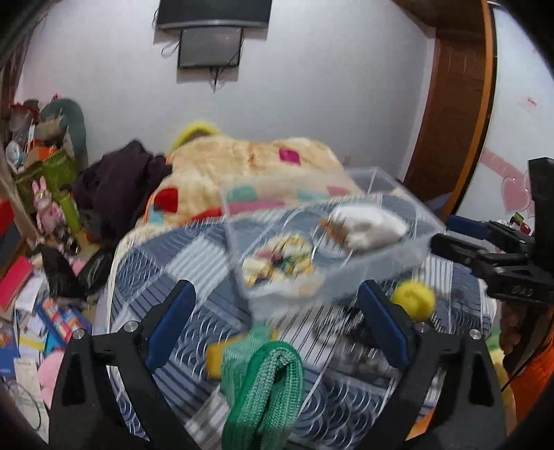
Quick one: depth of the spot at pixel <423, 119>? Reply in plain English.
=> The spot at pixel <423, 119> is at a depth of 1.676 m.
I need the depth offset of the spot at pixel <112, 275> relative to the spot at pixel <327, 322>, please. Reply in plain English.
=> The depth of the spot at pixel <112, 275> exceeds that of the spot at pixel <327, 322> by 0.041 m.
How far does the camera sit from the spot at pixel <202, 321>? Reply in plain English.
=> The estimated depth of the spot at pixel <202, 321> from the camera is 0.198 m.
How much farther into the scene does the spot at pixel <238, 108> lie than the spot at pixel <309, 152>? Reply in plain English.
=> In this image, the spot at pixel <238, 108> is behind the spot at pixel <309, 152> by roughly 0.496 m.
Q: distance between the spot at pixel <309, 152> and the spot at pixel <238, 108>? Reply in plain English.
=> From the spot at pixel <309, 152> to the spot at pixel <238, 108> it is 0.821 m.
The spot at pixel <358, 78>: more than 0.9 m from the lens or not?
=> yes
